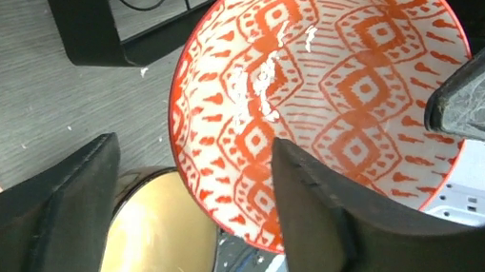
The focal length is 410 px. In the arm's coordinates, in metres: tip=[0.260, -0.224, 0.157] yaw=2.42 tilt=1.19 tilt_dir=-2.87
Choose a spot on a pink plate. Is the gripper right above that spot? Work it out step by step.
Pink plate: pixel (325, 48)
Spot straight below the gripper: (175, 141)
Error right in the picture ≈ 0.058 m
Error up in the picture ≈ 0.037 m
Picture right, in the arm's axes = (cos(yaw), sin(yaw)) = (cos(2.42), sin(2.42)) = (-0.751, 0.661)
Picture up, in the arm's axes = (-sin(yaw), cos(yaw)) = (-0.661, -0.751)
Move = error right × picture right + error up × picture up = 0.058 × (-0.751, 0.661) + 0.037 × (-0.661, -0.751) = (-0.068, 0.011) m
Goal = tip + move = (0.260, -0.224) + (-0.068, 0.011) = (0.192, -0.213) m
Distance to move = √((-0.068)² + 0.011²) = 0.069 m
Lined up (within 0.02 m)? 0.069 ≥ 0.02, so no
